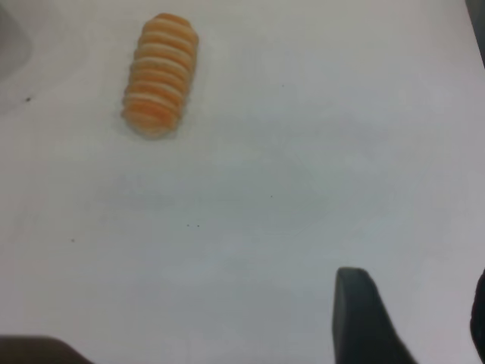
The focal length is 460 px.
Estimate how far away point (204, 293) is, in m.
0.417
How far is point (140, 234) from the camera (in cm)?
43.7
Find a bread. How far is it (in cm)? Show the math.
Location: (161, 74)
Endpoints: (130, 68), (192, 83)
Span in pixels = √((192 - 130)² + (83 - 68)²) = 64 px
True span ≈ 6.4 cm
Distance = focal length · true span / span in pixels = 460 · 6.4 / 64 = 46.0 cm
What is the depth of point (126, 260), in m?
0.426
